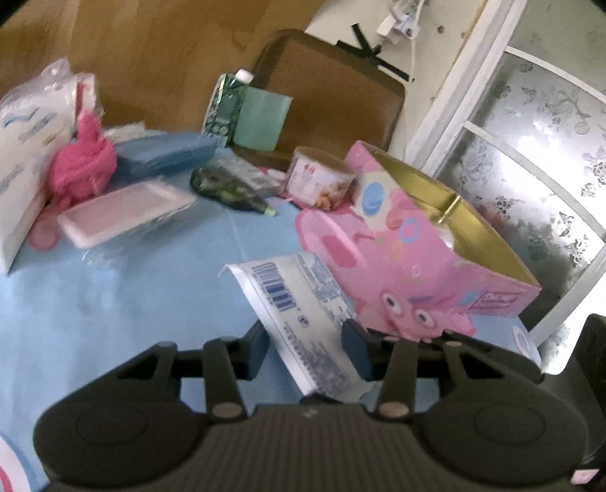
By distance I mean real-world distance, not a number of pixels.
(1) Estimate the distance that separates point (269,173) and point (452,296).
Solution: 11.1 inches
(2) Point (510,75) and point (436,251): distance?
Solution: 25.0 inches
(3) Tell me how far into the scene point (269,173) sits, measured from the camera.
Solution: 14.8 inches
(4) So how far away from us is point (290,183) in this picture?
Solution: 13.5 inches
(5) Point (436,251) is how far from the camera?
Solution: 9.9 inches
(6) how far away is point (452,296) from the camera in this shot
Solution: 10.7 inches
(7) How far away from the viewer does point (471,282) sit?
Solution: 10.3 inches
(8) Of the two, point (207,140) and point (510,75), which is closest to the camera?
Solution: point (207,140)
